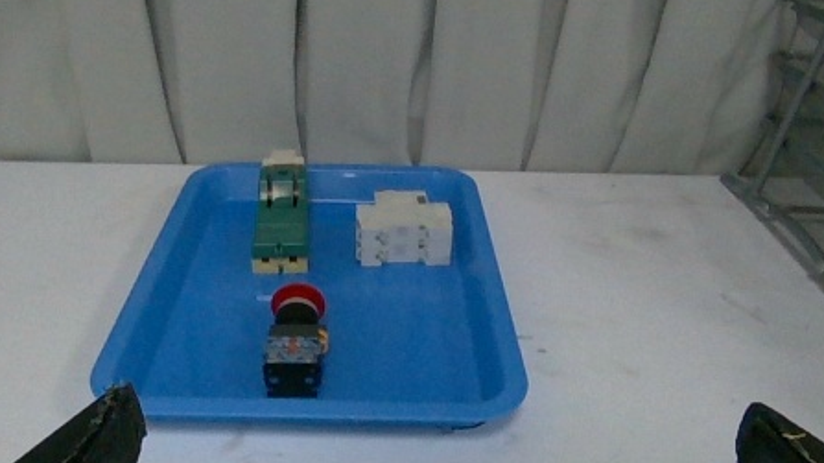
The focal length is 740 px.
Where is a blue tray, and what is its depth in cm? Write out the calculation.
Pixel: (424, 351)
Endpoints: (132, 290), (506, 299)
Size in the image = √((506 - 132)² + (299 - 290)²) = 374 px
Actual size ≈ 26.2 cm
Depth = focal length × actual size / size in the image = 740 × 26.2 / 374 = 51.8 cm
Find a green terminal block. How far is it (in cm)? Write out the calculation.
Pixel: (281, 216)
Endpoints: (257, 212), (308, 212)
Size in the image = 308 - 257 = 51 px
Actual size ≈ 4.4 cm
Depth = focal length × actual size / size in the image = 740 × 4.4 / 51 = 63.8 cm
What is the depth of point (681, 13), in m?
0.64
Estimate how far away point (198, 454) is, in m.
0.43
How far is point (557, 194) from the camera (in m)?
0.74
